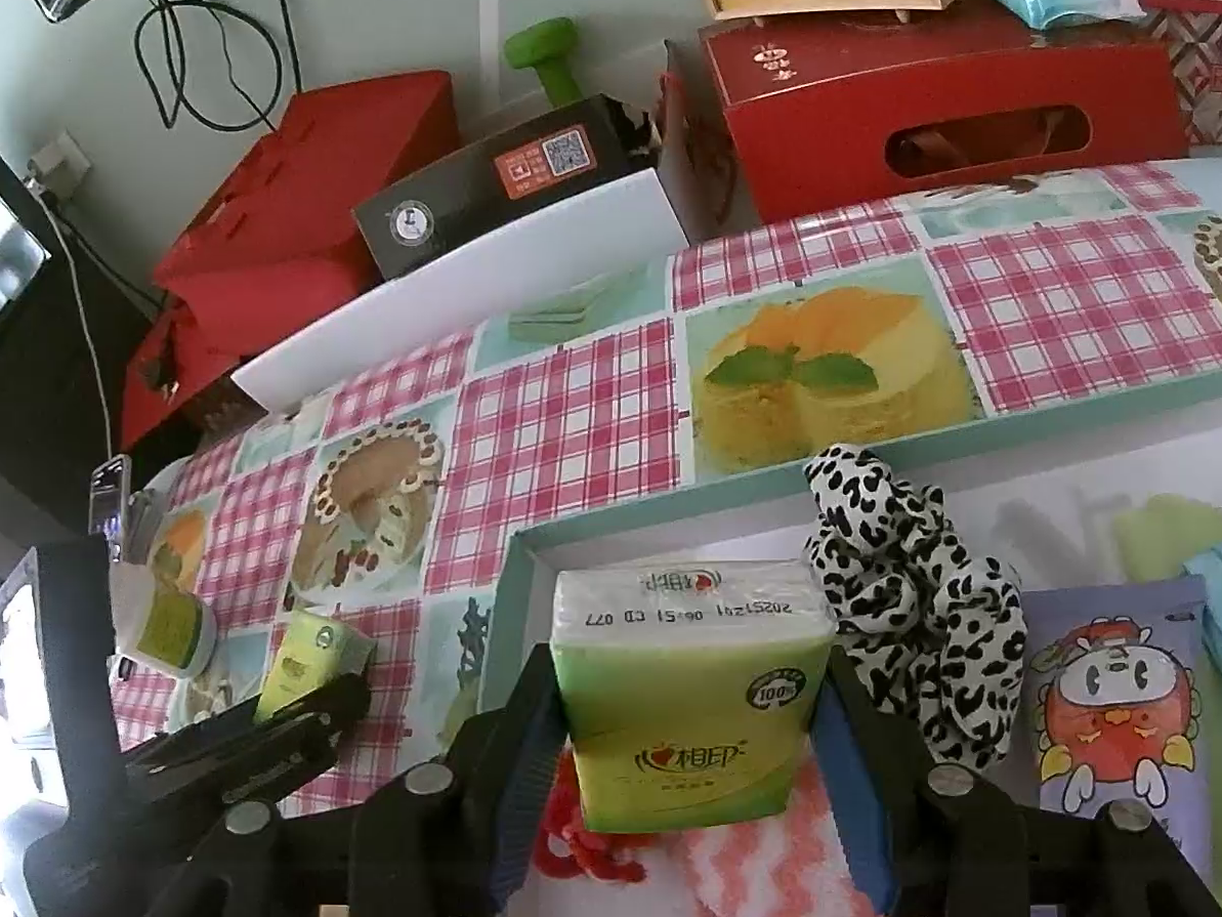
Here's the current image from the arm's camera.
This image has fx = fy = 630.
the green tissue pack at (689, 675) observed depth: 10.0 cm
width of the green tissue pack at (689, 675) in scene: 4.4 cm
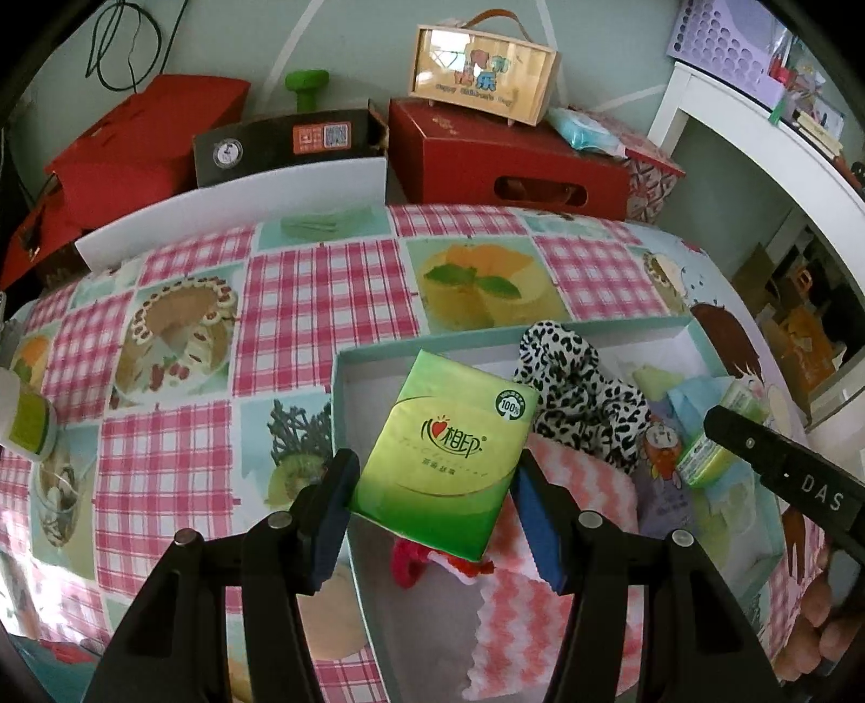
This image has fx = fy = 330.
the green tissue pack at (443, 459) observed depth: 10.2 cm
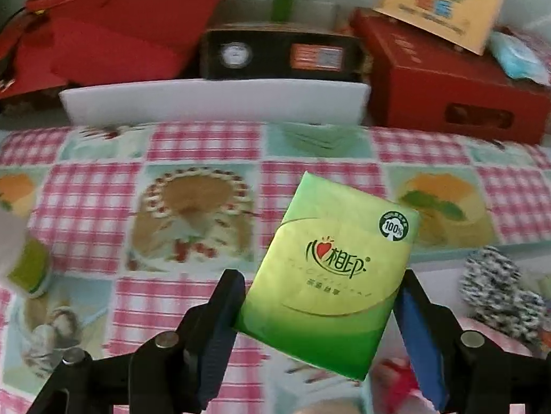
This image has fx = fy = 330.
the green tissue pack observed depth: 10.1 cm
